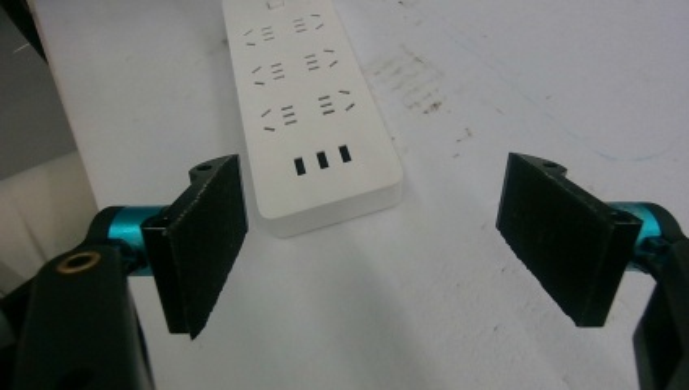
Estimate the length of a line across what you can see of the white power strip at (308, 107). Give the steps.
Physical size ≈ 8.4 cm
Edge pixels: (242, 121), (369, 95)
Apparent size = √((369 − 242)² + (121 − 95)²) = 130 px
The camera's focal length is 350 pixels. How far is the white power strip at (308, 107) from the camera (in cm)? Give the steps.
Distance = focal length × physical size / apparent size = 350 × 8.4 / 130 = 22.6 cm
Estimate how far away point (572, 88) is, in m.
0.259
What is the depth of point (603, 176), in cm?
22.3
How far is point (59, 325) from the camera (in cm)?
5.2
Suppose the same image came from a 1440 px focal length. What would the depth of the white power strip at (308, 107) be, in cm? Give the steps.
Distance = focal length × physical size / apparent size = 1440 × 8.4 / 130 = 93.0 cm
